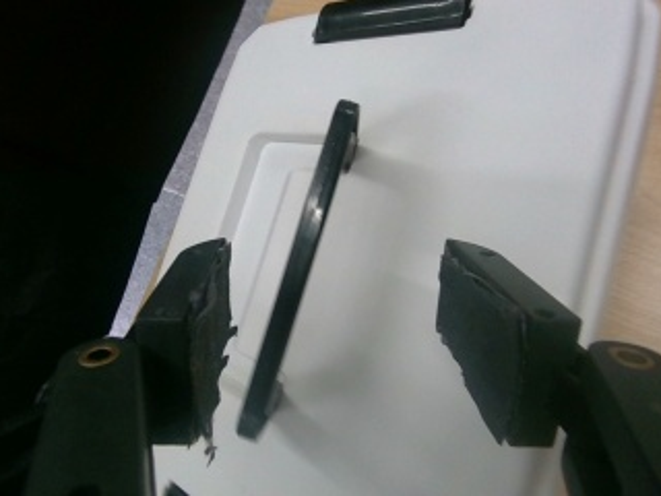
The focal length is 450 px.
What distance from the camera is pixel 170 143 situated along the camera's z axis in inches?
45.93

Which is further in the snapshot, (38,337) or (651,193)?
(38,337)

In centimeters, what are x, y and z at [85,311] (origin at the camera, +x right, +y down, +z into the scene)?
(-62.8, 16.2, 110.5)

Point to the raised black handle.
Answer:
(298, 280)

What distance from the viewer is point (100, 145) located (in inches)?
40.53

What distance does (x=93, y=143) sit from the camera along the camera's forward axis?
3.334 feet

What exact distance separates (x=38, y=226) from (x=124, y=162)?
9.95 inches

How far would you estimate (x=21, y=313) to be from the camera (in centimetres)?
98.3

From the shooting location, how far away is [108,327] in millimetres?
1162

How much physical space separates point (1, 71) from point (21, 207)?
28.3 cm

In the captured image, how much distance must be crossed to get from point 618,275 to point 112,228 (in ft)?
3.692

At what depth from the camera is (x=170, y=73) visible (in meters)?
1.090

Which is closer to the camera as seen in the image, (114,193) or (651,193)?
(651,193)

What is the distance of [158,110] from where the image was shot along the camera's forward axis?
1.106 meters

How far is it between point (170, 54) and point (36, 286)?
2.105ft

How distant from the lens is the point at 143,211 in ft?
3.853

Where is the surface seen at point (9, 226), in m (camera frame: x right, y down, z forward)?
(-0.702, -0.047, 0.925)
